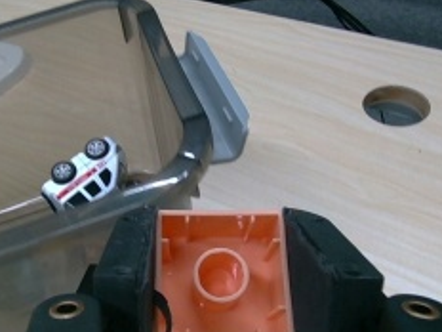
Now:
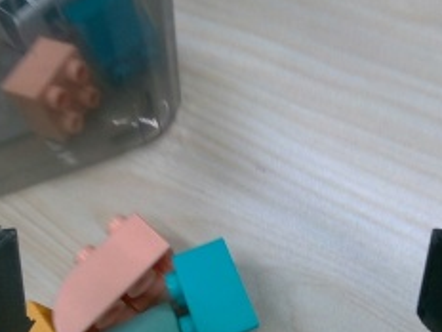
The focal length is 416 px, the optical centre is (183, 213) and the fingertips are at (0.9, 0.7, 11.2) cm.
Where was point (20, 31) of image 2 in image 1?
[79, 219]
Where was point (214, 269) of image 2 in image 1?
out of view
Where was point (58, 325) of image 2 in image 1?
out of view
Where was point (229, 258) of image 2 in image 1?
out of view
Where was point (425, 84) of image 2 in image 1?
[382, 261]
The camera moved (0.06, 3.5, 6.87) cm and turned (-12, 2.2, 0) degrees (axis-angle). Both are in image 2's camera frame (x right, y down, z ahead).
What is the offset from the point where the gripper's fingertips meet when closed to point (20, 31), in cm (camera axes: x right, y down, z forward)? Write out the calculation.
Match in image 1: (79, 219)
Lens distortion: small
Corrected for the turn = (79, 219) rotated by (12, -2.2, 0) degrees = (60, 130)
Disparity in y = 130 - 31 = 99 px
Pixels from centre = 130 - 213 = -83 px
Depth = (focal length × move down - pixels from centre × move ahead) / disparity = (416 × 3.5 - (-83) × 6.87) / 99 = (1456 - (-570.21)) / 99 = 2026.21 / 99 = 20.5 cm
Right of the camera ≈ -8.2 cm
Down from the camera ≈ -9.0 cm
From the fingertips = (right, down, depth) - fingertips = (-8.2, -9.0, 20.5) - (0.9, 0.7, 11.2) = (-9.1, -9.7, 9.3) cm
Between the fingers? no
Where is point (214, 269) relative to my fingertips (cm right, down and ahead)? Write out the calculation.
Match in image 1: out of view, so can't triangulate
Estimated depth ≈ 13.7 cm
Right of the camera = (x - centre x) × depth / focal length = (214 - 183) × 13.7 / 416 = 1.0 cm
Down from the camera = (y - centre y) × depth / focal length = (269 - 213) × 13.7 / 416 = 1.8 cm
From the fingertips = (right, down, depth) - fingertips = (1.0, 1.8, 13.7) - (0.9, 0.7, 11.2) = (0.1, 1.1, 2.5) cm
Between the fingers? no
